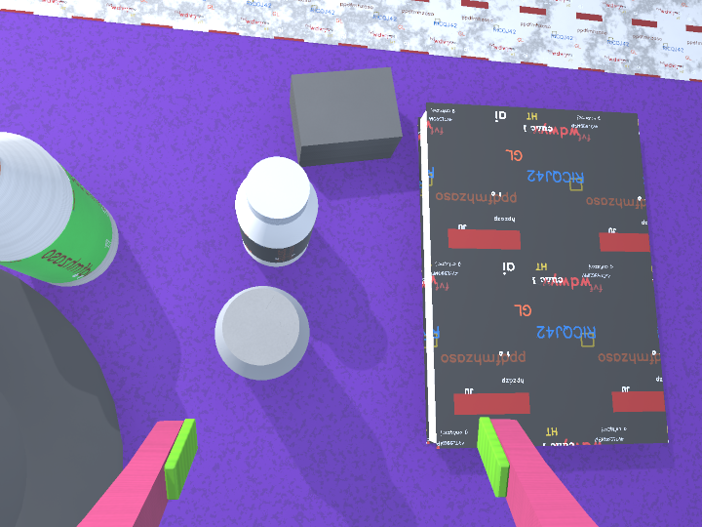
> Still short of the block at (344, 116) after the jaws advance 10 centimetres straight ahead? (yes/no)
yes
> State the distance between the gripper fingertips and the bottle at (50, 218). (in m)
0.181 metres
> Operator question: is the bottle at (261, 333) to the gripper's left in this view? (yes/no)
yes
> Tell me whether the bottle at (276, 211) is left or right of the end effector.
left
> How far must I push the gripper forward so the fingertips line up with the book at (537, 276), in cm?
21.8 centimetres
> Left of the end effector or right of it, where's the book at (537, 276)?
right
